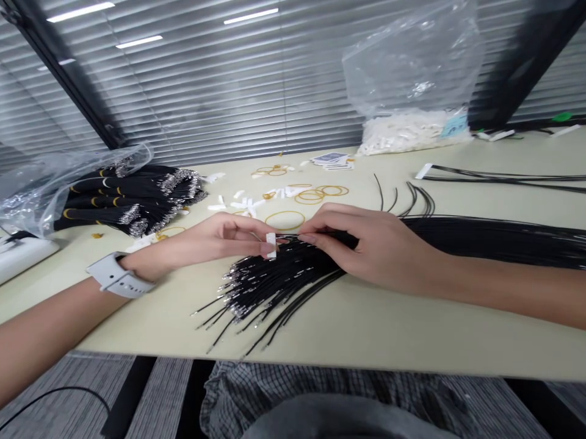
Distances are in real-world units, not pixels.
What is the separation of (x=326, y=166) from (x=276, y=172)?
0.365 feet

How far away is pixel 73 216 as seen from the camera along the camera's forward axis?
237 mm

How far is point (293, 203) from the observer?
31.8 centimetres

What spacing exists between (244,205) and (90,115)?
1.964ft

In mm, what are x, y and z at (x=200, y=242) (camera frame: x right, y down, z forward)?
(-79, 27, 151)

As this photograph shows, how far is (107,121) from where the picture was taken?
0.43 meters

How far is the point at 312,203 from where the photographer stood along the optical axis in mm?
320

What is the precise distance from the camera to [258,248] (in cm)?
17.5

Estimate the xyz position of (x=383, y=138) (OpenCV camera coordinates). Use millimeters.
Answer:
(190, -238, 488)

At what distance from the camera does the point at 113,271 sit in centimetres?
12.6

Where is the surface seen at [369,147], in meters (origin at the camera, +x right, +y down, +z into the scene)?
(0.167, -0.221, 0.501)

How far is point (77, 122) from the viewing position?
0.44 m

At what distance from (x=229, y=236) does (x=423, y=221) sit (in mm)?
220

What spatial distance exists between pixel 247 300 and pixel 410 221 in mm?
214

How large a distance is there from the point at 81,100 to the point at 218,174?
0.46 meters

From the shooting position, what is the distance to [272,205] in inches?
12.26

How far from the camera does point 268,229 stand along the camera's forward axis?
19.5 centimetres
